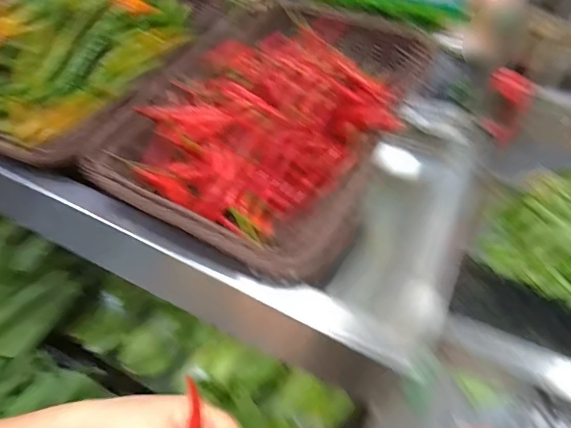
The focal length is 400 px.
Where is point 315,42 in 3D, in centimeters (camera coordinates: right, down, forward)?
(3.4, -19.7, 45.5)

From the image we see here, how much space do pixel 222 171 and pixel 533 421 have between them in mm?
716

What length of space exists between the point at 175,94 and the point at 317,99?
0.511 feet

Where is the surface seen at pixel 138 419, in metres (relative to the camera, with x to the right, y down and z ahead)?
(-0.114, 0.158, 0.308)

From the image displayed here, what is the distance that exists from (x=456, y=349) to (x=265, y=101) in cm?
63.4

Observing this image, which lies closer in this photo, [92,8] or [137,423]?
[137,423]

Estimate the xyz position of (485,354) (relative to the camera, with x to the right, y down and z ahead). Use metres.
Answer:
(0.384, 0.269, 0.759)

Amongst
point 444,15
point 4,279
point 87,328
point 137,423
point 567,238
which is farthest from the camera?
point 567,238

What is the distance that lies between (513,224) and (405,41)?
2.547 ft

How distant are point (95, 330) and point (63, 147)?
53.6 cm

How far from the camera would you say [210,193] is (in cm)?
36.8

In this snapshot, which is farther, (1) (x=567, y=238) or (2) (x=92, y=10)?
(1) (x=567, y=238)

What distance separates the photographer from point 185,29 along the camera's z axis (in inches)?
19.12

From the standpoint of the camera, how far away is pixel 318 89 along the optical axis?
41.4 centimetres

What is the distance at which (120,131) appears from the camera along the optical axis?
1.293 feet

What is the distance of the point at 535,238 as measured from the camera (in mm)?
996

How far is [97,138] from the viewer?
388mm

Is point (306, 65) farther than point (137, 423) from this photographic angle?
Yes

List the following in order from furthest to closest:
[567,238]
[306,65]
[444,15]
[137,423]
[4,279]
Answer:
[567,238]
[4,279]
[444,15]
[306,65]
[137,423]

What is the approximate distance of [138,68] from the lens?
0.446 meters

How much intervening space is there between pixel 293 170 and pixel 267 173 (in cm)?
2.7

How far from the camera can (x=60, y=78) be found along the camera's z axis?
400 millimetres

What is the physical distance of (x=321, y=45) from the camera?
1.476 ft
